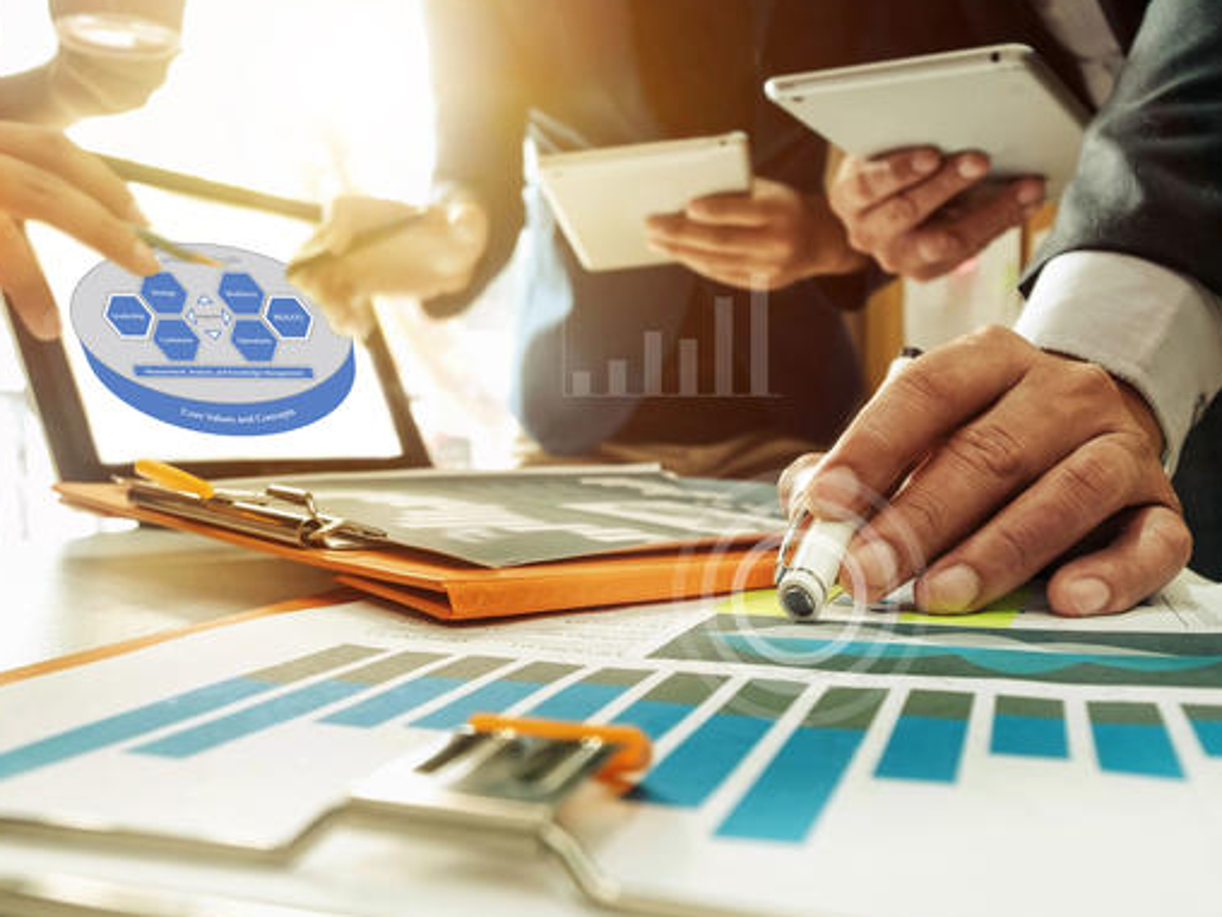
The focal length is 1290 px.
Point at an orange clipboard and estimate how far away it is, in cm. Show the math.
Location: (472, 583)
Opposite edges: (54, 489), (768, 583)
Size in pixels = sqrt((768 - 54)^2 + (583 - 489)^2) = 720 px
True size: about 25.0 cm
Distance from the camera = focal length * true size / size in pixels = 1290 * 25.0 / 720 = 44.8 cm
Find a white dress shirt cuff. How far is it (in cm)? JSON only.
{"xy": [1136, 330], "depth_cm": 46.2}
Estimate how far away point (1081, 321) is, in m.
0.467
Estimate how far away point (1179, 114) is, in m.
0.473
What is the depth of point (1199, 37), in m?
0.484
